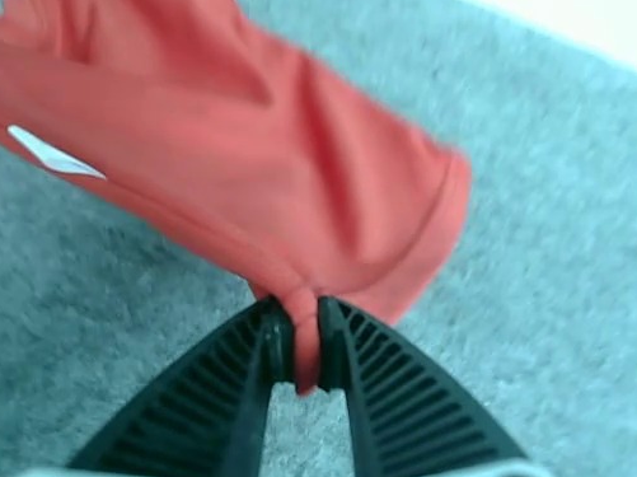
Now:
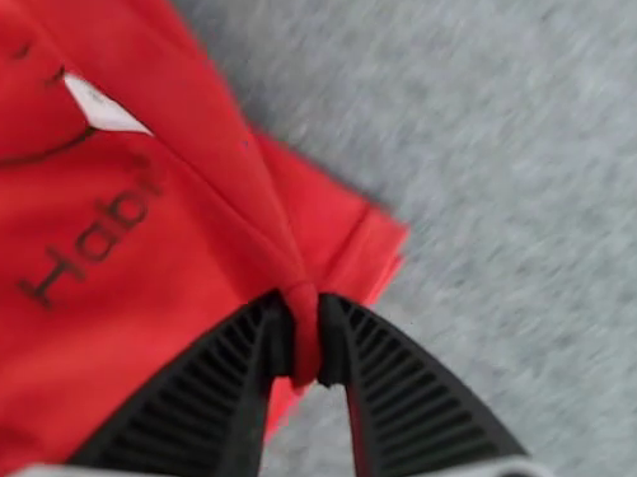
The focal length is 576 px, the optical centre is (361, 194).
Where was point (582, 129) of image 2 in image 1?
[461, 132]
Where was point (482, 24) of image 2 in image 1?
[386, 83]
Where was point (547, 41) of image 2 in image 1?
[429, 88]
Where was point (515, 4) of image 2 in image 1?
[405, 71]
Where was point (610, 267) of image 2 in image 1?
[496, 206]
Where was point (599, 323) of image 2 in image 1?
[495, 239]
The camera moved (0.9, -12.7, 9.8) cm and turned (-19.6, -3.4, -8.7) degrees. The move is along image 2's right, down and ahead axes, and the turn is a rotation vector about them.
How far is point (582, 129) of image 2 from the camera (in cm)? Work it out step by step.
In image 1: (461, 132)
Lens distortion: small
Without the rotation = (461, 132) rotated by (19.6, 3.4, 8.7) degrees = (534, -64)
Disparity in y = -64 - 129 = -193 px
Pixels from centre = -64 - 194 = -258 px
Depth = (focal length * move down - pixels from centre * move ahead) / disparity = (576 * (-12.7) - (-258) * 9.8) / (-193) = (-7315.2 - (-2528.4)) / (-193) = -4786.8 / (-193) = 24.8 cm
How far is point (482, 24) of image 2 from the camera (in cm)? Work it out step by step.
In image 1: (386, 83)
Lens distortion: small
Without the rotation = (386, 83) rotated by (19.6, 3.4, 8.7) degrees = (462, -137)
Disparity in y = -137 - 24 = -161 px
Pixels from centre = -137 - 194 = -331 px
Depth = (focal length * move down - pixels from centre * move ahead) / disparity = (576 * (-12.7) - (-331) * 9.8) / (-161) = (-7315.2 - (-3243.8)) / (-161) = -4071.4 / (-161) = 25.3 cm
